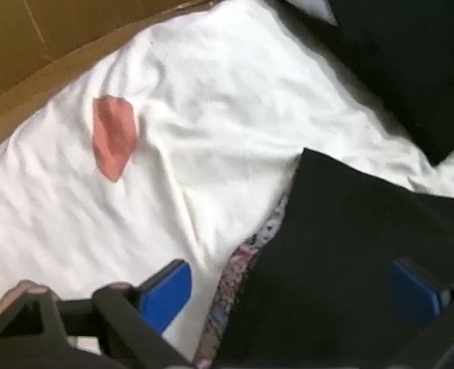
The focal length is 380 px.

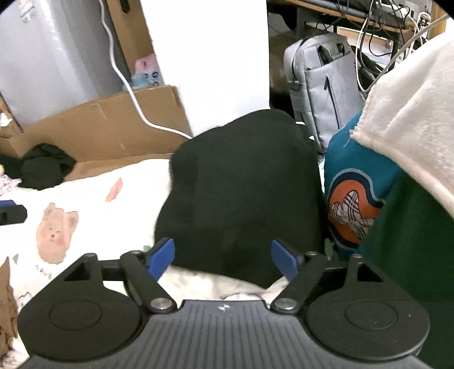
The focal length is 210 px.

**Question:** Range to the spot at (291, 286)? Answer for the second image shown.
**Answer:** around 2.6 in

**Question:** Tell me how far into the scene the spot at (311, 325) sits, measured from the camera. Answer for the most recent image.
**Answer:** around 1.8 in

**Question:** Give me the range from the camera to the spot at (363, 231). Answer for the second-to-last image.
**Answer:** around 10.0 in

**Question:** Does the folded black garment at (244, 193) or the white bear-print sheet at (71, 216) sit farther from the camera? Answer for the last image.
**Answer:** the white bear-print sheet

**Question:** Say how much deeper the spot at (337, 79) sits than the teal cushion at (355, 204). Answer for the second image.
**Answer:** around 7.2 in

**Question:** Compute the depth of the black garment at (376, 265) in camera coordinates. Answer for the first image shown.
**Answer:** around 9.3 in

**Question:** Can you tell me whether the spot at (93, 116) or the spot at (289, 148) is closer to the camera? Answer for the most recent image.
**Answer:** the spot at (289, 148)

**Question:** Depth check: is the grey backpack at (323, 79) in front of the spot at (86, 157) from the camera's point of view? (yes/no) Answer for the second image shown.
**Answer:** yes

